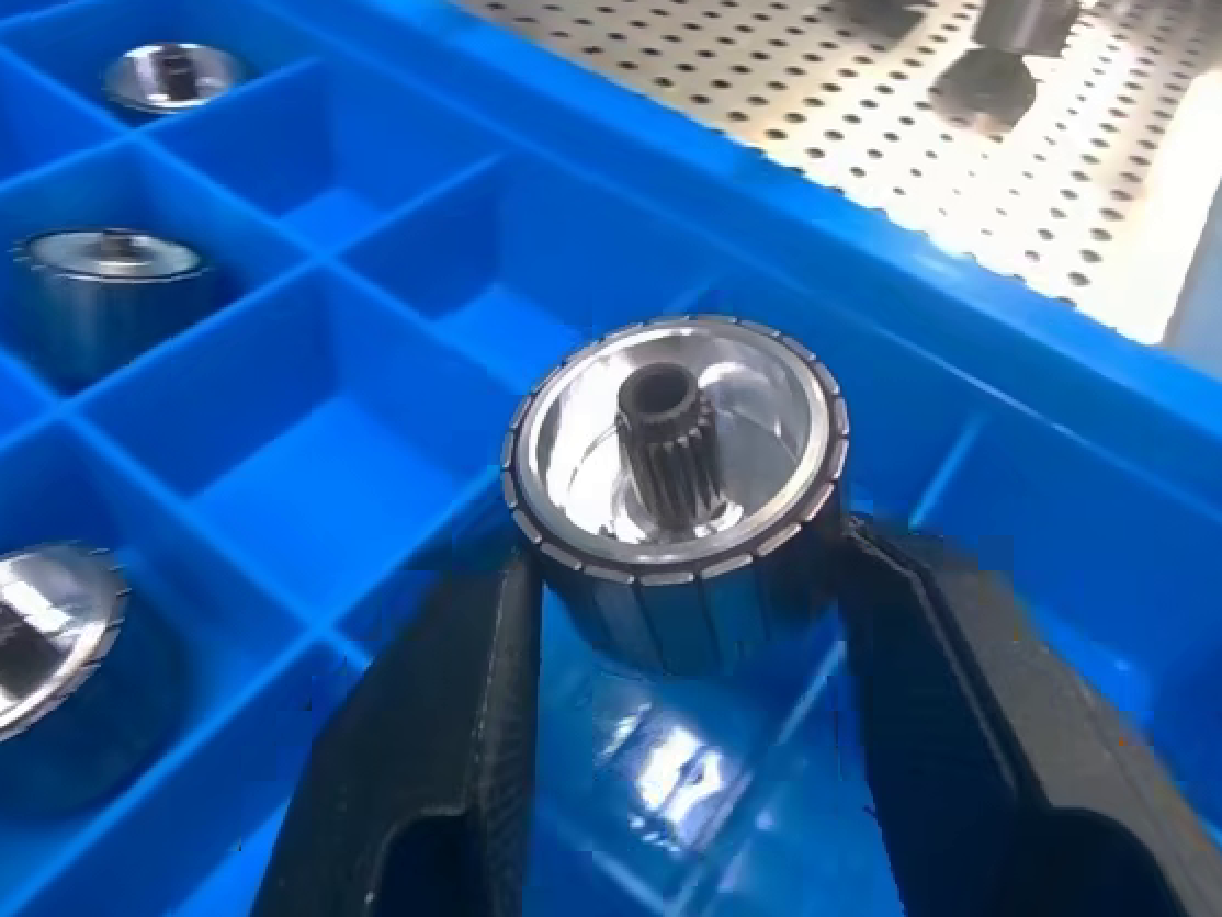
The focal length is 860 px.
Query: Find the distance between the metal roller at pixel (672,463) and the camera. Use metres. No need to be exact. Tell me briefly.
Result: Close to 0.09 m.
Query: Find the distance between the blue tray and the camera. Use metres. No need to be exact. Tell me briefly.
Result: Close to 0.17 m.
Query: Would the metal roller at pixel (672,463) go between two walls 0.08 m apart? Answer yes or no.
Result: yes
